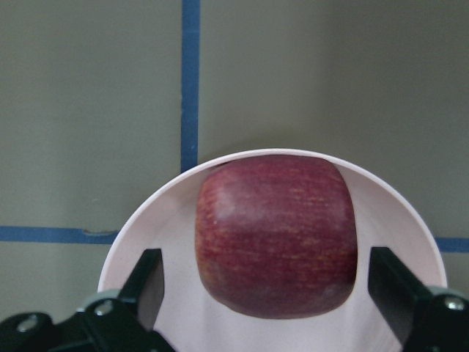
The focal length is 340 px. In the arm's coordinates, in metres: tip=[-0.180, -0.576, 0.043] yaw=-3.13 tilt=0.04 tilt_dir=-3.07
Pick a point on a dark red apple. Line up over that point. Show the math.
Dark red apple: pixel (275, 235)
Spot straight below the gripper: (265, 258)
Error right in the image ≈ 0.001 m
Error up in the image ≈ 0.023 m
Image right, in the arm's axes = (cos(yaw), sin(yaw)) = (cos(-3.13), sin(-3.13)) = (-1.000, -0.012)
Image up, in the arm's axes = (-sin(yaw), cos(yaw)) = (0.012, -1.000)
Move = error right × image right + error up × image up = 0.001 × (-1.000, -0.012) + 0.023 × (0.012, -1.000) = (-0.001, -0.023) m
Target = tip + move = (-0.180, -0.576) + (-0.001, -0.023) = (-0.181, -0.599) m
Length of the move = √((-0.001)² + (-0.023)²) = 0.023 m
Lined up to begin with (within 0.02 m)? 0.023 ≥ 0.02, so no
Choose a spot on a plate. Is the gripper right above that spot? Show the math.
Plate: pixel (198, 324)
Spot straight below the gripper: (265, 258)
Error right in the image ≈ -0.038 m
Error up in the image ≈ -0.065 m
Image right, in the arm's axes = (cos(yaw), sin(yaw)) = (cos(-3.13), sin(-3.13)) = (-1.000, -0.012)
Image up, in the arm's axes = (-sin(yaw), cos(yaw)) = (0.012, -1.000)
Move = error right × image right + error up × image up = -0.038 × (-1.000, -0.012) + (-0.065) × (0.012, -1.000) = (0.037, 0.065) m
Target = tip + move = (-0.180, -0.576) + (0.037, 0.065) = (-0.143, -0.511) m
Length of the move = √(0.037² + 0.065²) = 0.075 m
Lined up (within 0.02 m)? 0.075 ≥ 0.02, so no
